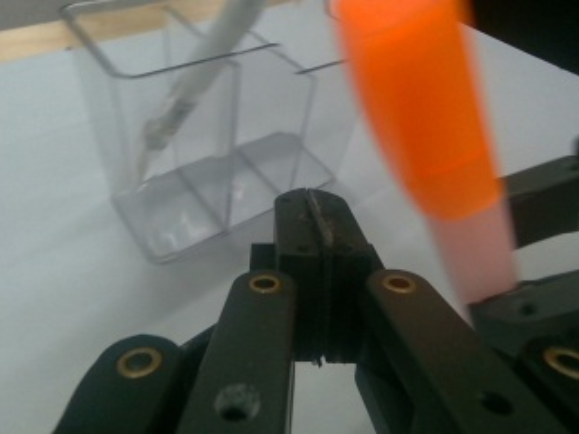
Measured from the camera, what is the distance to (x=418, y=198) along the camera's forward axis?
7.1cm

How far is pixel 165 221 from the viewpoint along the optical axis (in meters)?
0.171

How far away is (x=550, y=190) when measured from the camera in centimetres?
11.0

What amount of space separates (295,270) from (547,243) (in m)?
0.227

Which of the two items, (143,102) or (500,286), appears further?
(143,102)

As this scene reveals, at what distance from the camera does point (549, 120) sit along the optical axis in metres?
0.351

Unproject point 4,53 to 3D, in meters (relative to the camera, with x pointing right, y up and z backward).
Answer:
(-0.256, 0.147, -0.333)

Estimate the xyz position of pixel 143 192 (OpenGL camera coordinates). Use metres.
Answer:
(-0.058, 0.010, -0.152)

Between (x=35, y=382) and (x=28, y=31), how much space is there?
0.367 meters

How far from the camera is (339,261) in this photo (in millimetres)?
72

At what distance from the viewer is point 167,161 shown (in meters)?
0.148

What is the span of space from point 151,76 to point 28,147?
0.160m

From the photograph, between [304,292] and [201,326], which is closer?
[304,292]

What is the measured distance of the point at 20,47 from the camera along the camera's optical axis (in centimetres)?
34.3

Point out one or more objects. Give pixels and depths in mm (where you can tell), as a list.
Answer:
- white pen (194, 76): 129 mm
- highlighter (426, 136)
- clear organizer (198, 154)

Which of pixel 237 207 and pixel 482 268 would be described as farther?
pixel 237 207

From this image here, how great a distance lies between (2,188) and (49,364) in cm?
11.1

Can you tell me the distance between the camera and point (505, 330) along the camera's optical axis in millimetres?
84
